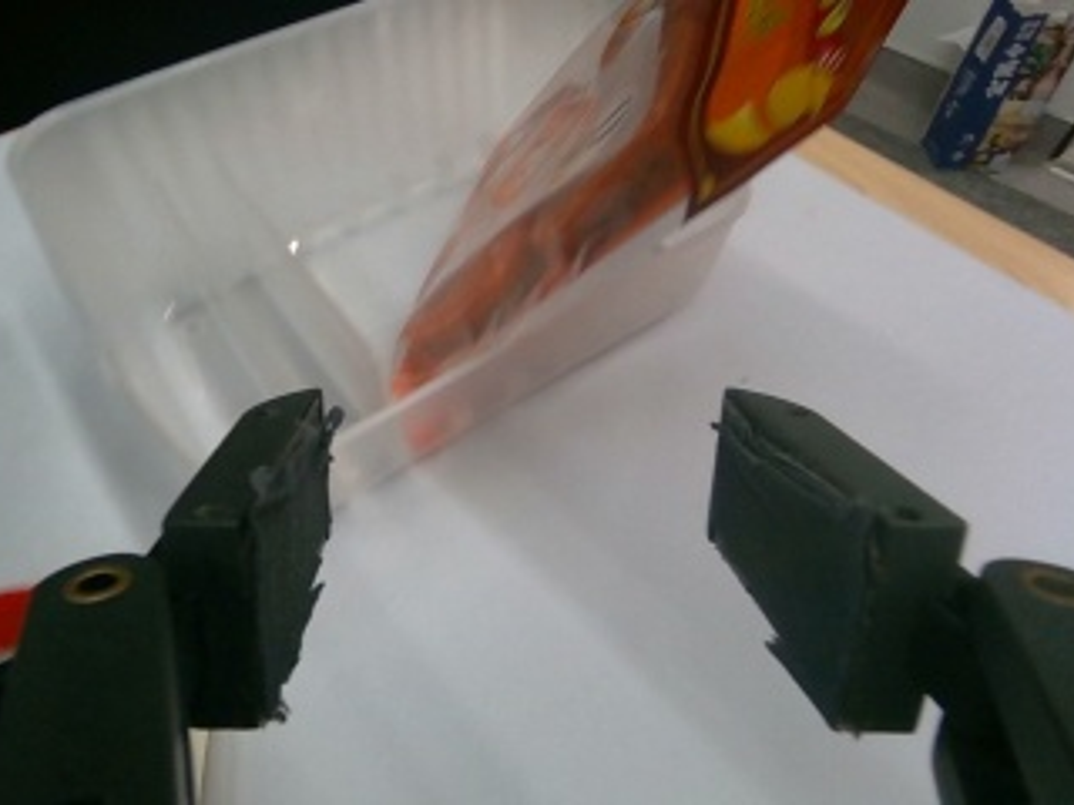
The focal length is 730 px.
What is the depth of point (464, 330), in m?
0.238
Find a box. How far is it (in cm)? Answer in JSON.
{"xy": [1025, 45], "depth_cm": 117.2}
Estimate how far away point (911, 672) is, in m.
0.071
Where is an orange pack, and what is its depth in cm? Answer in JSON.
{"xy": [699, 82], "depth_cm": 16.4}
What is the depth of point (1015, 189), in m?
1.306
